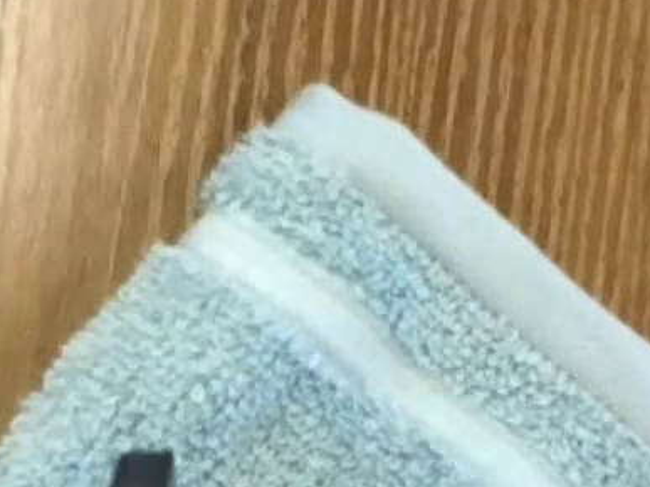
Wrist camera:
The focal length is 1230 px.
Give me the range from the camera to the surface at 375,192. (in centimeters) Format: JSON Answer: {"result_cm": 21.9}
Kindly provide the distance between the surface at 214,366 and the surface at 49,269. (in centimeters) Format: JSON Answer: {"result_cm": 3.5}
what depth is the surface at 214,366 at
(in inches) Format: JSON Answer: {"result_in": 8.2}
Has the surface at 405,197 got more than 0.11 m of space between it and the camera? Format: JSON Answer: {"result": true}
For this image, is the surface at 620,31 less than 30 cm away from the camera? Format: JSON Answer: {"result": true}
